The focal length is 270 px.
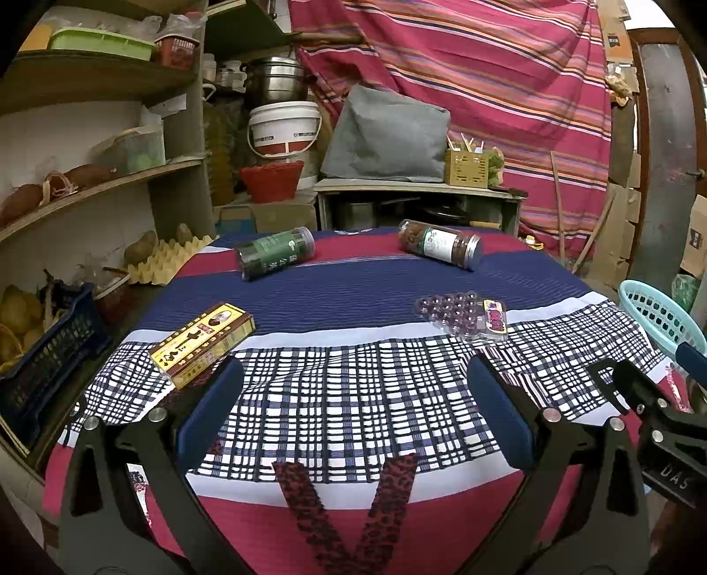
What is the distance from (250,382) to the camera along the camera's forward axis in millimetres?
228

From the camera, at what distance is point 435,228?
444 mm

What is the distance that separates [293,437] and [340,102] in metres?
1.314

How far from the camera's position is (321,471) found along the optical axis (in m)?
0.155

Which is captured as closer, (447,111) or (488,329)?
(488,329)

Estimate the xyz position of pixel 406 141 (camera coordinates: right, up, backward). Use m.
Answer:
(0.188, 0.498, -0.867)

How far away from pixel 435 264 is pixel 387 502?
37.0 centimetres

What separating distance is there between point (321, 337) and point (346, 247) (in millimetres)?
248

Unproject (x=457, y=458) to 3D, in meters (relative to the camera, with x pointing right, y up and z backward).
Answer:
(0.073, -0.124, -0.153)

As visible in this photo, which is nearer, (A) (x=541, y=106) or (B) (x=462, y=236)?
(B) (x=462, y=236)

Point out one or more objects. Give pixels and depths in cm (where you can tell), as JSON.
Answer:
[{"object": "green-label jar", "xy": [275, 253], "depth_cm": 41.9}, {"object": "dark blue crate", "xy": [49, 354]}, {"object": "striped curtain", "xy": [486, 89], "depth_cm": 96.7}, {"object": "yellow box", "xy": [203, 343], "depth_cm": 24.7}, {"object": "brown jar", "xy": [440, 244], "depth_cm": 42.6}, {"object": "low cabinet", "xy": [416, 199], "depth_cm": 101.0}]

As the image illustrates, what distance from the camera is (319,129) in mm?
1016

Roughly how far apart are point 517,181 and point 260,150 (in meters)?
1.263

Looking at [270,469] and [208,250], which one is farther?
[208,250]

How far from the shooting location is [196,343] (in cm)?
24.6

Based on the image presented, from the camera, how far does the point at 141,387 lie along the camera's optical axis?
8.07 inches

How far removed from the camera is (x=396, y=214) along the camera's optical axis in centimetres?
110.7

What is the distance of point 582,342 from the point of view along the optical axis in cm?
23.3
